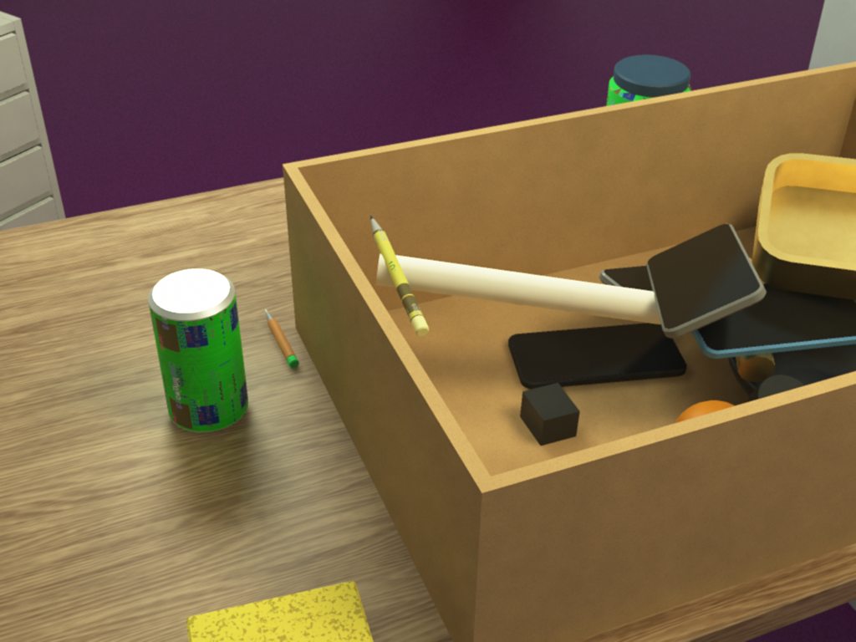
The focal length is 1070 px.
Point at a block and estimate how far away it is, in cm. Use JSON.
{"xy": [549, 414], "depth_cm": 85.2}
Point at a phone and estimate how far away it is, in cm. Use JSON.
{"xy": [703, 281], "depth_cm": 81.3}
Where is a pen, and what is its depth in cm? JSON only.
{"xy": [399, 280], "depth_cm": 81.5}
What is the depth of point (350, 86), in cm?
307.5
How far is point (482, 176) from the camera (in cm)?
96.0
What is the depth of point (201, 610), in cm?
73.4
